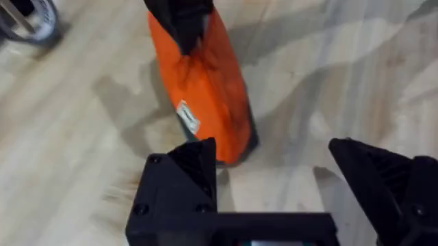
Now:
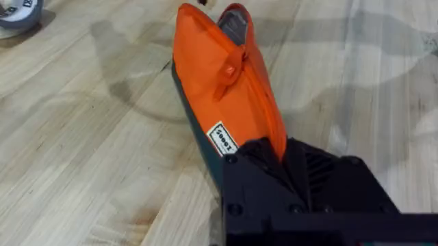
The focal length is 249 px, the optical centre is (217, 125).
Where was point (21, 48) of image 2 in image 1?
[49, 58]
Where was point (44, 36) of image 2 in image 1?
[64, 45]
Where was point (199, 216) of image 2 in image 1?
hidden
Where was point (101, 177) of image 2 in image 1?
[111, 152]
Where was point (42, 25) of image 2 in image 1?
[63, 37]
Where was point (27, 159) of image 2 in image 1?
[61, 144]
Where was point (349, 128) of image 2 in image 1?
[319, 92]
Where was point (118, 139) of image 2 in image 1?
[122, 123]
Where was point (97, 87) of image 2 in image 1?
[105, 82]
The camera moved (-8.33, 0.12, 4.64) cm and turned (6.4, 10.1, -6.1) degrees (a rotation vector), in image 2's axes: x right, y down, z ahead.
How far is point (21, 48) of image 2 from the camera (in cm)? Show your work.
Same point in image 1: (49, 58)
Lens distortion: small
Corrected for the turn = (49, 58) rotated by (-6.4, -10.1, 6.1) degrees = (-9, 58)
Parallax in x = -9 - 21 = -30 px
Pixels from centre = -9 - 217 = -226 px
Depth = (focal length × move right - pixels from centre × move ahead) / parallax = (249 × (-8.33) - (-226) × 4.64) / (-30) = (-2074.17 - (-1048.64)) / (-30) = -1025.53 / (-30) = 34.2 cm
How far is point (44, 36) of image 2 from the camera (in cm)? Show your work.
Same point in image 1: (64, 45)
Lens distortion: small
Corrected for the turn = (64, 45) rotated by (-6.4, -10.1, 6.1) degrees = (12, 47)
Parallax in x = 12 - 44 = -32 px
Pixels from centre = 12 - 217 = -205 px
Depth = (focal length × move right - pixels from centre × move ahead) / parallax = (249 × (-8.33) - (-205) × 4.64) / (-32) = (-2074.17 - (-951.2)) / (-32) = -1122.97 / (-32) = 35.1 cm
